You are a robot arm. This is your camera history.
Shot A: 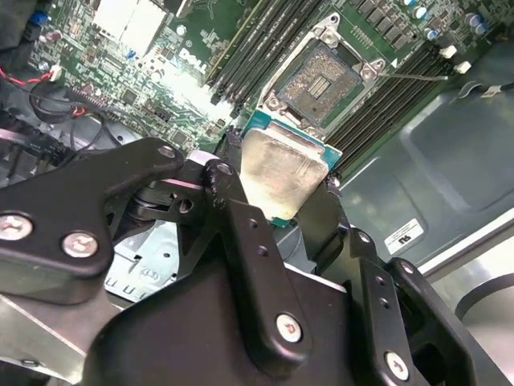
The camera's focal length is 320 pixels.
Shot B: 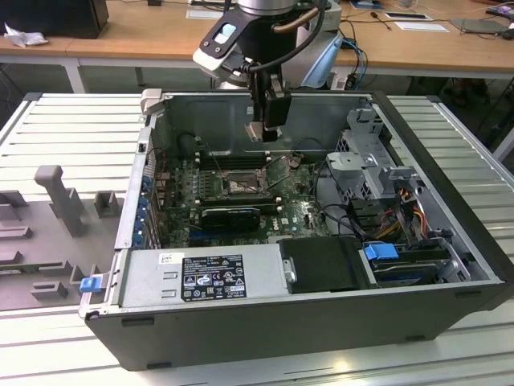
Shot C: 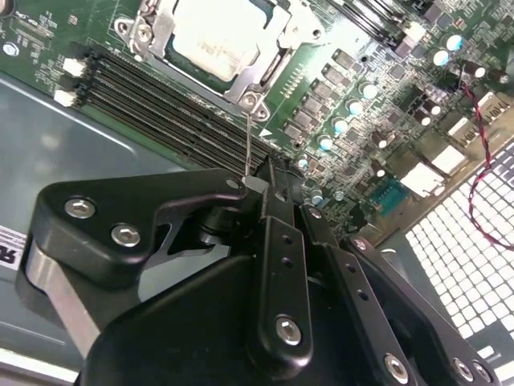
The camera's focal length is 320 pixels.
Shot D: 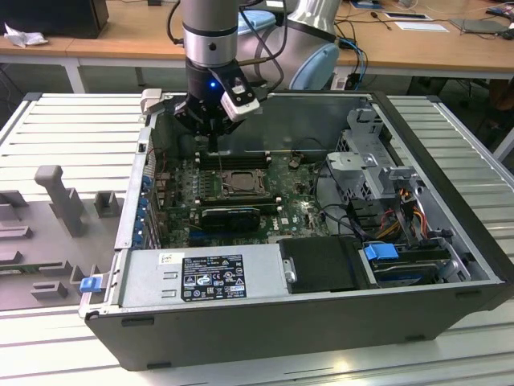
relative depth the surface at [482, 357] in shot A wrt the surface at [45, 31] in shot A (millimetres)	-175
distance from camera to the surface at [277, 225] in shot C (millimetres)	97
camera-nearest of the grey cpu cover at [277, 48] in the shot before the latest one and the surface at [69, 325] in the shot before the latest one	surface at [69, 325] in the shot before the latest one
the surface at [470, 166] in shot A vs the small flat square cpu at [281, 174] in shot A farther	surface at [470, 166] in shot A
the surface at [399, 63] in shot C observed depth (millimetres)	186
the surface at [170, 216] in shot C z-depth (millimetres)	89
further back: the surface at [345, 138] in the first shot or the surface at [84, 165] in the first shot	surface at [345, 138] in the first shot
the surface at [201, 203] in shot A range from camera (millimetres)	107
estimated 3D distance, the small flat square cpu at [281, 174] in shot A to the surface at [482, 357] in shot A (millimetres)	95
